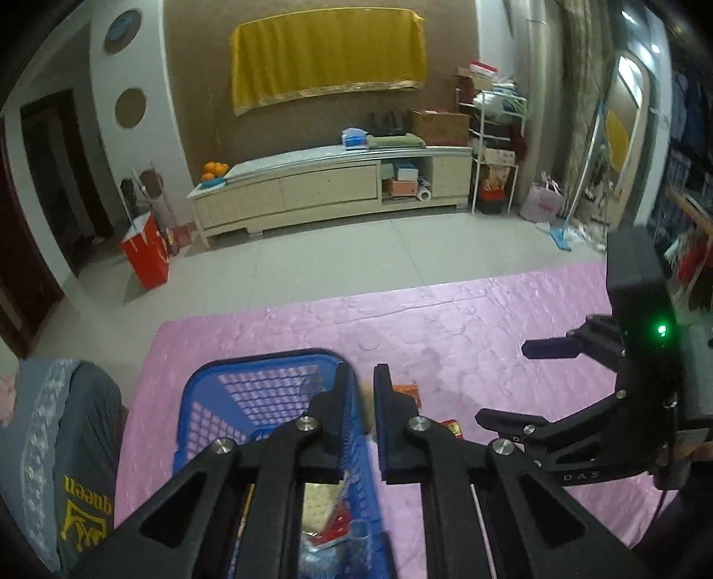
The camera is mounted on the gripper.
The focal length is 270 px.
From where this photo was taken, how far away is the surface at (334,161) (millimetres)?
1285 millimetres.
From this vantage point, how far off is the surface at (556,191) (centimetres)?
130.7 centimetres, roughly.
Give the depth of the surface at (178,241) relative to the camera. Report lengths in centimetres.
About 157.2 centimetres from the camera.
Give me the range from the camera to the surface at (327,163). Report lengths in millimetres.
The surface at (327,163) sits about 1282 millimetres away.
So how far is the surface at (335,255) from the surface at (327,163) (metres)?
Looks like 0.496 metres.
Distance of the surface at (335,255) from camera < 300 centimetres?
Yep
